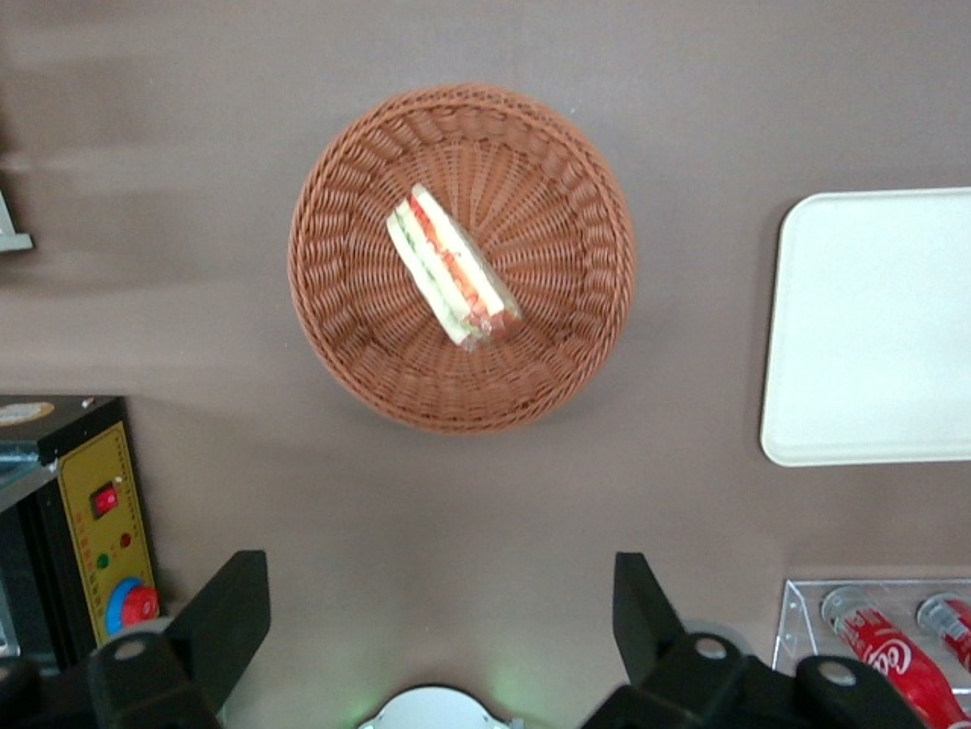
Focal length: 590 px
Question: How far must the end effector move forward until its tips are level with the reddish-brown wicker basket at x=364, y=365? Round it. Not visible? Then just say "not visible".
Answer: Approx. 0.39 m.

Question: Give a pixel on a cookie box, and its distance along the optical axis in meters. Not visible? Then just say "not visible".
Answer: not visible

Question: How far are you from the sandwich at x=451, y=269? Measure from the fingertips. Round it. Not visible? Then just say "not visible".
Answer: roughly 0.32 m

